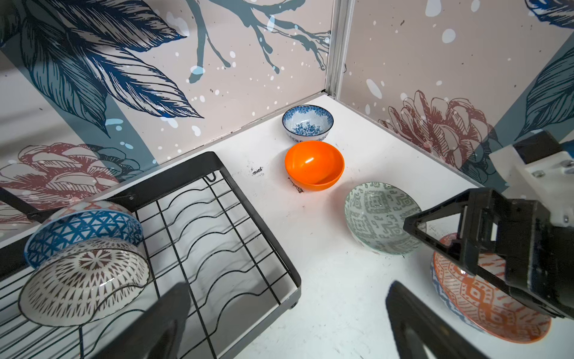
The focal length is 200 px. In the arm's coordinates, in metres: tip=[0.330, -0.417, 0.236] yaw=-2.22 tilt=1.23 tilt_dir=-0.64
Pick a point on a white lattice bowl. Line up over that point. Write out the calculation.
White lattice bowl: at (92, 278)
Where the gripper would land: (288, 346)
Offset right in the image ~ -0.271 m
Offset up in the image ~ 0.066 m
Image right, in the arm's axes = (cos(yaw), sin(yaw)) = (cos(-2.22), sin(-2.22)) = (-0.605, -0.797)
Image up, in the arm's axes = (-sin(yaw), cos(yaw)) = (0.797, -0.605)
Move = offset right * image right + offset up * image up = -0.271 * (-0.605, -0.797) + 0.066 * (0.797, -0.605) = (0.217, 0.176) m
New position = tip + move = (0.330, -0.417) + (0.217, 0.176) = (0.547, -0.241) m
Distance to move = sqrt(0.217**2 + 0.176**2) = 0.279 m
Lined up before the move (within 0.02 m)? 0.279 >= 0.02, so no
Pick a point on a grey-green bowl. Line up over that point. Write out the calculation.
Grey-green bowl: at (379, 206)
Where the gripper would land: (288, 346)
Offset right in the image ~ 0.166 m
Offset up in the image ~ 0.182 m
Image right, in the arm's axes = (cos(yaw), sin(yaw)) = (cos(-2.22), sin(-2.22)) = (-0.605, -0.797)
Image up, in the arm's axes = (-sin(yaw), cos(yaw)) = (0.797, -0.605)
Move = offset right * image right + offset up * image up = 0.166 * (-0.605, -0.797) + 0.182 * (0.797, -0.605) = (0.045, -0.242) m
New position = tip + move = (0.330, -0.417) + (0.045, -0.242) = (0.375, -0.659) m
Distance to move = sqrt(0.045**2 + (-0.242)**2) = 0.246 m
Lined up before the move (within 0.02 m)? 0.246 >= 0.02, so no
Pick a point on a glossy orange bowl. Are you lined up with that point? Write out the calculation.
Glossy orange bowl: at (314, 160)
Where the gripper would land: (288, 346)
Offset right in the image ~ 0.056 m
Offset up in the image ~ 0.280 m
Image right, in the arm's axes = (cos(yaw), sin(yaw)) = (cos(-2.22), sin(-2.22)) = (-0.605, -0.797)
Image up, in the arm's axes = (-sin(yaw), cos(yaw)) = (0.797, -0.605)
Move = offset right * image right + offset up * image up = 0.056 * (-0.605, -0.797) + 0.280 * (0.797, -0.605) = (0.189, -0.214) m
New position = tip + move = (0.330, -0.417) + (0.189, -0.214) = (0.519, -0.631) m
Distance to move = sqrt(0.189**2 + (-0.214)**2) = 0.286 m
Lined up (within 0.02 m)? 0.286 >= 0.02, so no
